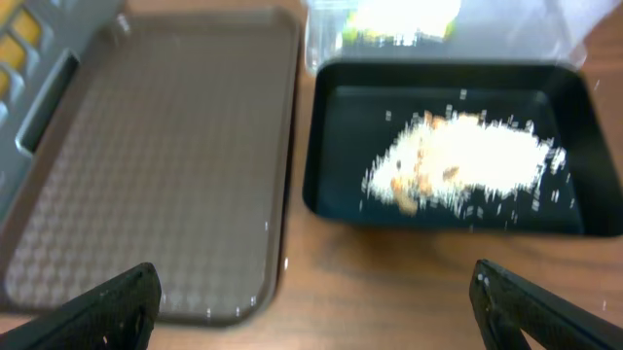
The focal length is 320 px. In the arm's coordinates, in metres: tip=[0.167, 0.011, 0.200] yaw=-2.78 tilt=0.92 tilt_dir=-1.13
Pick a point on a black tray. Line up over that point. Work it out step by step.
Black tray: pixel (537, 92)
Going straight down, the gripper lands at: (333, 323)
Offset right in the picture ~ 0.234 m
Offset up in the picture ~ 0.232 m
Picture right, in the arm's axes = (cos(yaw), sin(yaw)) = (cos(-2.78), sin(-2.78)) = (-0.935, -0.354)
Picture up, in the arm's axes = (-sin(yaw), cos(yaw)) = (0.354, -0.935)
Move = offset right * picture right + offset up * picture up = 0.234 * (-0.935, -0.354) + 0.232 * (0.354, -0.935) = (-0.137, -0.300) m
New position = tip + move = (0.167, 0.011) + (-0.137, -0.300) = (0.030, -0.289) m
Distance to move = sqrt((-0.137)**2 + (-0.300)**2) = 0.330 m
Lined up before moving (within 0.02 m)? 0.330 >= 0.02, so no
